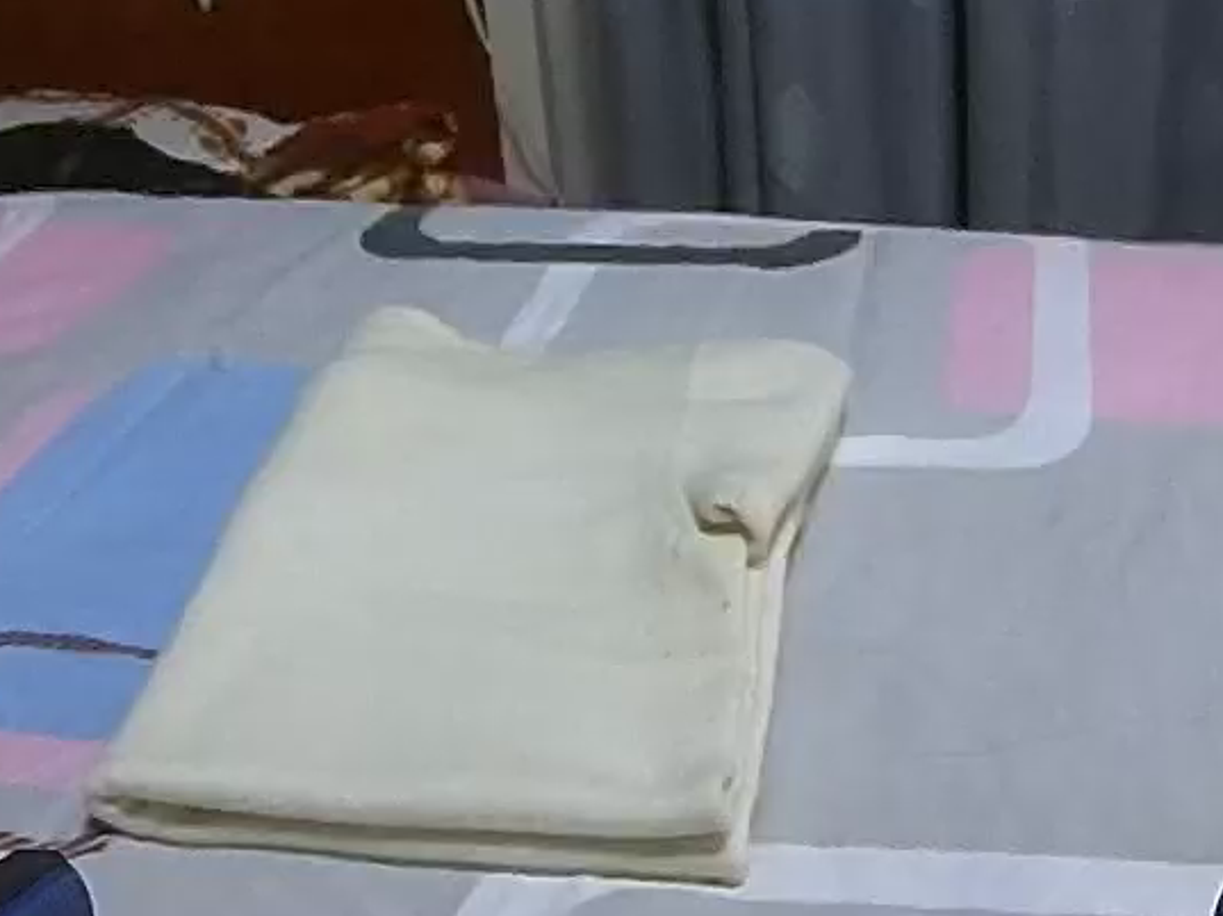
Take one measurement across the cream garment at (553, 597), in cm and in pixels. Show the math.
Actual span: about 17.2 cm
Endpoints: (206, 568), (782, 617)
Span in the image = sqrt((782 - 206)^2 + (617 - 568)^2) = 578 px
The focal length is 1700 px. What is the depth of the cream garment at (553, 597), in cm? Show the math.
Distance = focal length * actual span / span in the image = 1700 * 17.2 / 578 = 50.6 cm
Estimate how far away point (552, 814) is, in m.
0.414
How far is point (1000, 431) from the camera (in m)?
0.615
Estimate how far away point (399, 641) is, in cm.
46.5
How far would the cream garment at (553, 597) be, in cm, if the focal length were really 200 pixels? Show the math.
Distance = focal length * actual span / span in the image = 200 * 17.2 / 578 = 6.0 cm
